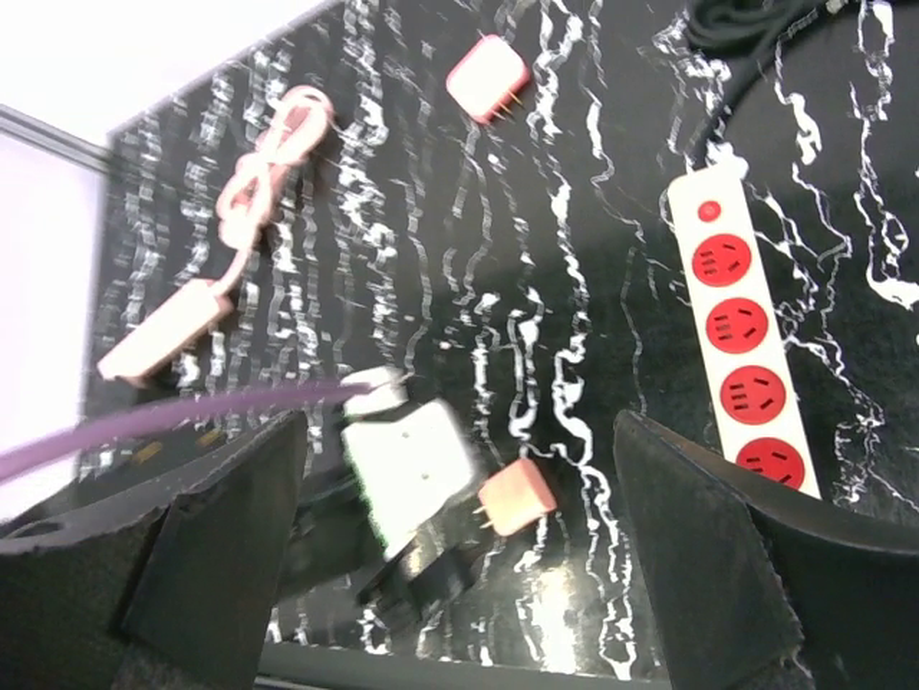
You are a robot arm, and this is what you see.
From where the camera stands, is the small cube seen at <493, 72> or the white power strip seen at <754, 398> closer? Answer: the white power strip
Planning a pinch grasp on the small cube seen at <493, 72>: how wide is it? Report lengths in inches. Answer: 2.5 inches
